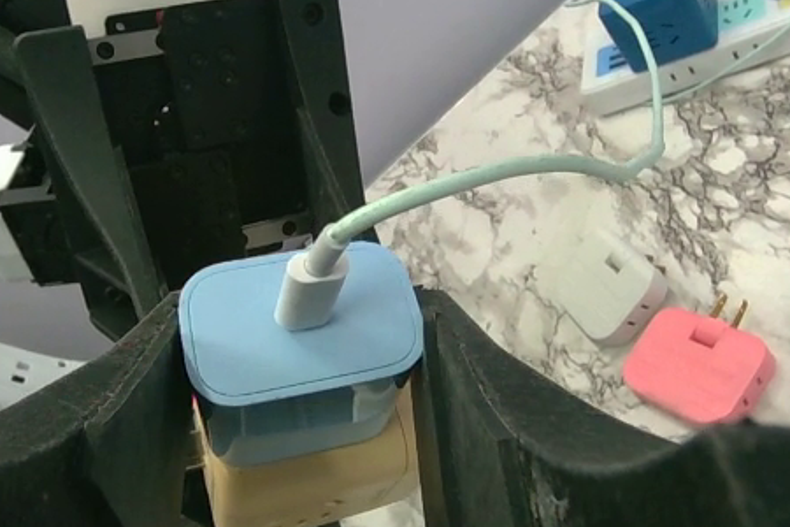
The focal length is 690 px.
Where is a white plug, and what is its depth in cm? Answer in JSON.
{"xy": [613, 290], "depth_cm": 41.6}
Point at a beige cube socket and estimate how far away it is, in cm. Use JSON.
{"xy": [262, 503], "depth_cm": 15.4}
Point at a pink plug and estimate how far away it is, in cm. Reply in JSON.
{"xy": [696, 366], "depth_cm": 36.1}
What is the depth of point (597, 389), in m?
0.410
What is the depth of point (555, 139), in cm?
56.9
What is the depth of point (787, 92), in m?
0.444
